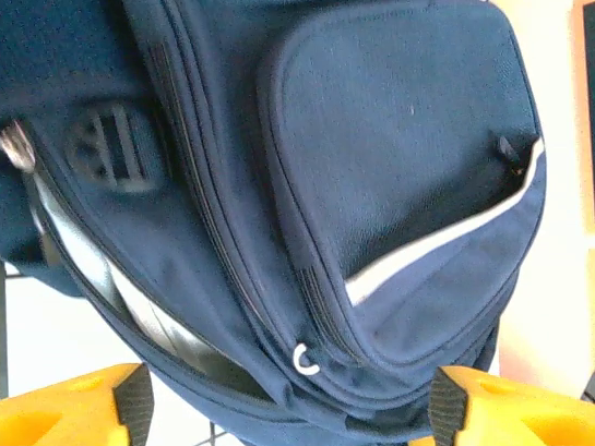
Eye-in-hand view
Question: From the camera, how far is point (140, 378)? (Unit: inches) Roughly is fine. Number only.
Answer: 3

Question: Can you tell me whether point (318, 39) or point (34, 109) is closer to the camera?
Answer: point (34, 109)

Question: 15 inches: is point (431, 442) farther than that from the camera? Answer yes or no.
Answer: no

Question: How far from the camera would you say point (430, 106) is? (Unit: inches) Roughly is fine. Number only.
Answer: 9

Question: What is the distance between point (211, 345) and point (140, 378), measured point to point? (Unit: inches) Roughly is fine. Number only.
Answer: 3

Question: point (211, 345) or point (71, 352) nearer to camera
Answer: point (211, 345)

